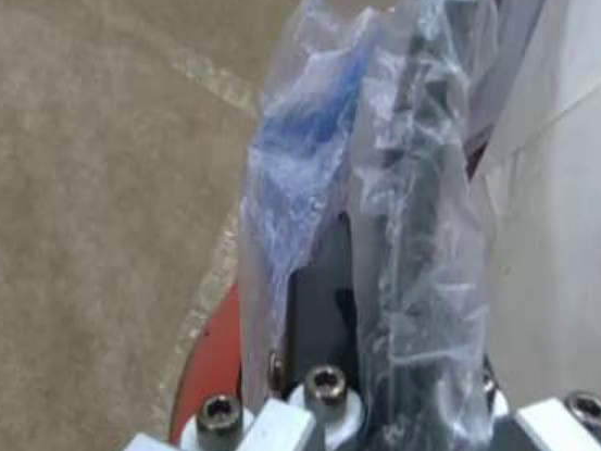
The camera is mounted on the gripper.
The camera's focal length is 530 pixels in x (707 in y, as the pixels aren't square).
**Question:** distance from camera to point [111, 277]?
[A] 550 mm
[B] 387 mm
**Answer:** [A]

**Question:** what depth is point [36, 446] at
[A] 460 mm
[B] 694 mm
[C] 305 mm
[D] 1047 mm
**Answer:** [A]

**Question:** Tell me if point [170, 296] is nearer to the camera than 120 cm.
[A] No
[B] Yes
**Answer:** [B]

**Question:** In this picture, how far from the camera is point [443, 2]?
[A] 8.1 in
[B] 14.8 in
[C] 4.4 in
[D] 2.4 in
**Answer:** [C]

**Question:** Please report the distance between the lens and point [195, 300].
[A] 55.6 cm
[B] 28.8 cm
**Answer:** [A]

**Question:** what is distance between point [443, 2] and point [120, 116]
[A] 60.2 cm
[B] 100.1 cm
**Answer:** [A]

